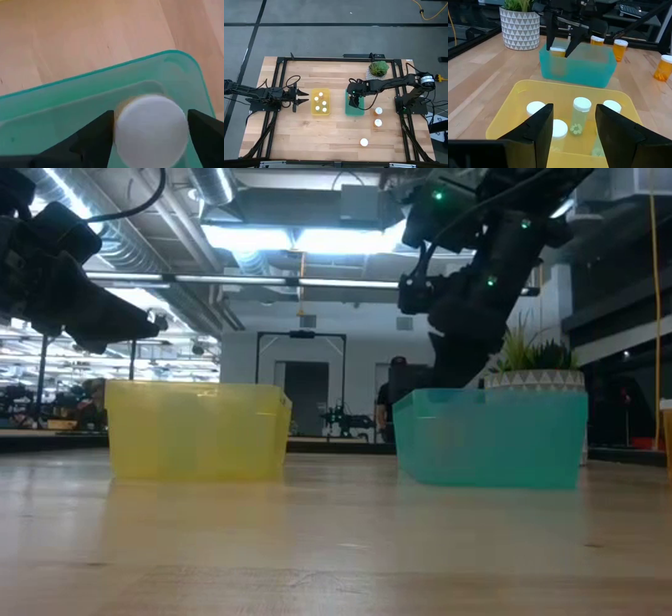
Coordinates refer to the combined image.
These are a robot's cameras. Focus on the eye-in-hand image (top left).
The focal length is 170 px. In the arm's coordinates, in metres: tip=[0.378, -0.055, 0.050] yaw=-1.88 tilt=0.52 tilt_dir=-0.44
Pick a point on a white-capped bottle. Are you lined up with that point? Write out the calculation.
White-capped bottle: at (150, 132)
Going straight down, the gripper lands at: (153, 118)
Gap right in the picture ≈ -0.005 m
Gap up in the picture ≈ -0.008 m
Picture right, in the arm's axes = (cos(yaw), sin(yaw)) = (cos(-1.88), sin(-1.88)) = (-0.304, -0.953)
Picture up, in the arm's axes = (-sin(yaw), cos(yaw)) = (0.953, -0.304)
Move = gap right * picture right + gap up * picture up = -0.005 * (-0.304, -0.953) + (-0.008) * (0.953, -0.304) = (-0.006, 0.007) m
Goal = tip + move = (0.378, -0.055) + (-0.006, 0.007) = (0.372, -0.048) m
Length of the move = sqrt((-0.006)^2 + 0.007^2) = 0.009 m
Lined up (within 0.02 m)? 0.009 < 0.02, so yes
